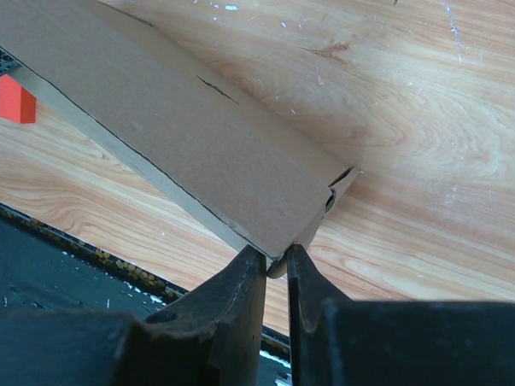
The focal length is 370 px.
> Fingertips to the box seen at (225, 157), what's the distance? Use millimetres. A rough figure will do. Leave out the unit.
42
> What's the range from the camera to the small orange block? Use millimetres. A rough figure will do. Leave out the unit.
289
> Tell me if the small orange block is further right than the fingers.
no
